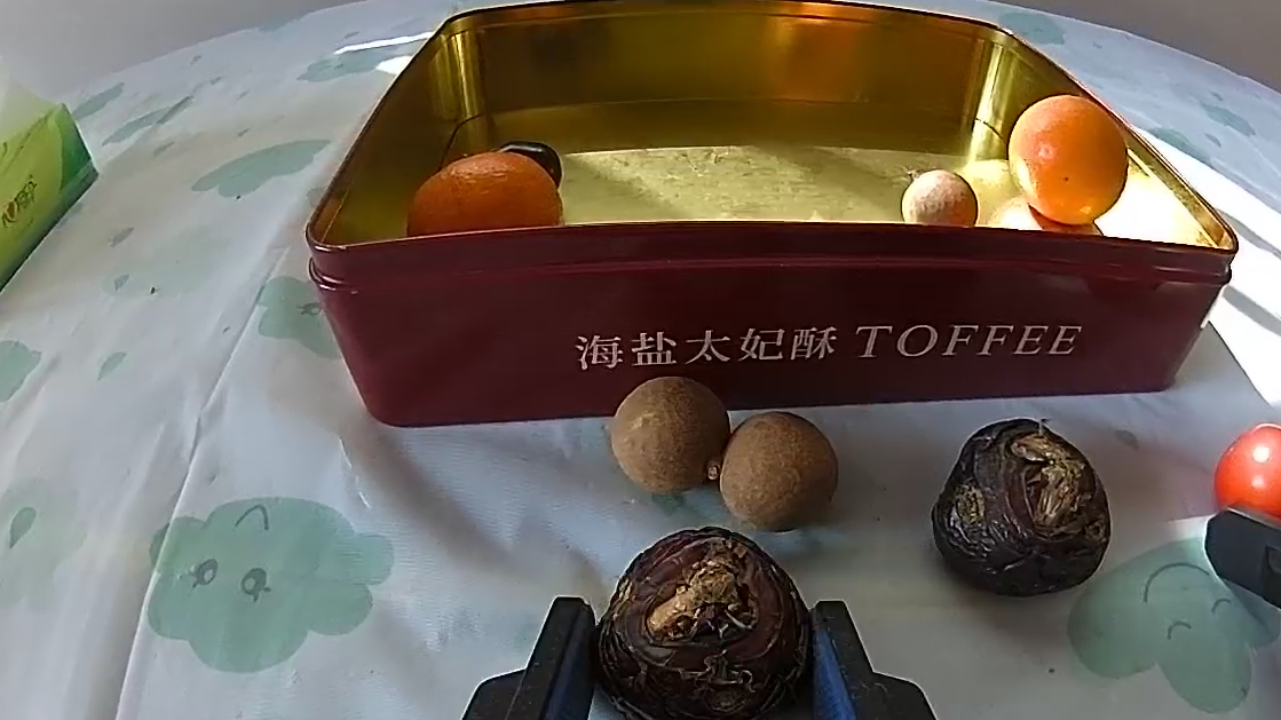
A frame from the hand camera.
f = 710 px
Sweeping the gripper from the image's left edge toward its right edge, which object does it meet first, the small pale round fruit located at x=670, y=432 or the orange located at x=1065, y=143?
A: the small pale round fruit
B: the orange
Answer: A
Going straight to the dark wrinkled fruit located at x=702, y=633 from the orange located at x=1065, y=143, does the wrist move toward the image's right or left side?
A: right
B: left
Answer: B
Were the photo printed and hung upside down on a wall, which of the orange located at x=1065, y=143 or the dark wrinkled fruit located at x=702, y=633 would be seen nearer the ceiling?
A: the dark wrinkled fruit
B: the orange
Answer: A
